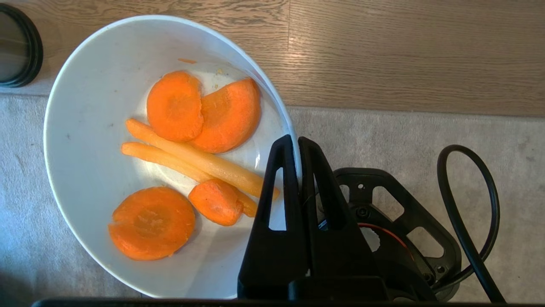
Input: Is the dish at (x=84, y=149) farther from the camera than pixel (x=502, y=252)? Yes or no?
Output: no
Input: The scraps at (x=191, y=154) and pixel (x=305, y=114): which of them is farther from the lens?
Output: Probably pixel (x=305, y=114).
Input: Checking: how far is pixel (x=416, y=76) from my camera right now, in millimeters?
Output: 712mm from the camera.
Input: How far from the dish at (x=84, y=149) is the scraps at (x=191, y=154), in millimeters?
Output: About 53mm, straight-line.
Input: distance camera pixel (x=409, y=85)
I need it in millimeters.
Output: I'd estimate 717mm.
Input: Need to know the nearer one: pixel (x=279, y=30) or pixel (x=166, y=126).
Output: Pixel (x=166, y=126) is in front.
